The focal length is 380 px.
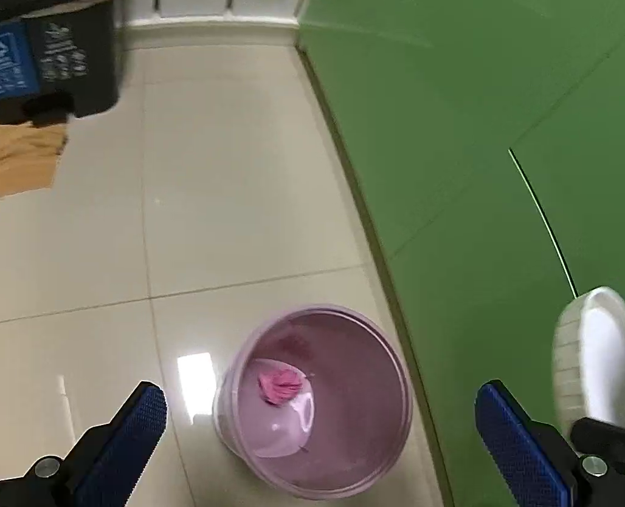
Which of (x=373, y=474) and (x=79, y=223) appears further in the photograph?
(x=79, y=223)

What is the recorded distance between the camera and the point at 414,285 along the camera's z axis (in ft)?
2.17

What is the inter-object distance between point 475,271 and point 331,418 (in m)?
0.31

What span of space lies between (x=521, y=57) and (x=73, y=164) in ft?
2.82

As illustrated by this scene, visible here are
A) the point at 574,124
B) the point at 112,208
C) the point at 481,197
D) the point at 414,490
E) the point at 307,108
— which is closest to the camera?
the point at 574,124

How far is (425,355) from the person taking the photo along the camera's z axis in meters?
0.65

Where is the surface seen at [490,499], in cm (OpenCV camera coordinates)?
(30.4, 41.4, 48.1)

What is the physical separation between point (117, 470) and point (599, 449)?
171mm

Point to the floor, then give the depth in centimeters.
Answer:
(227, 213), 75.6 centimeters

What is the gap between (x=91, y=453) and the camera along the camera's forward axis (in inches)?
2.63

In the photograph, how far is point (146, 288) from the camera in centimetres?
64.5

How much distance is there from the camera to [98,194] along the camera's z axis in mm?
690

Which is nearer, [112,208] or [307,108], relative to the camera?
[112,208]

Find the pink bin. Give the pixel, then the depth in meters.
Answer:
(318, 401), 0.538 meters

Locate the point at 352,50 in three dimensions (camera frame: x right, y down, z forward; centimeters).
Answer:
(8.6, -45.4, 74.3)

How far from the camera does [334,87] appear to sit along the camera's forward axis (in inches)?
33.57

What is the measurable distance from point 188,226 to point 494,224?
1.826 ft

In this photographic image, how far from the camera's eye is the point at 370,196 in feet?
2.52

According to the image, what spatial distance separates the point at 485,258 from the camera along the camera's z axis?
1.601 feet
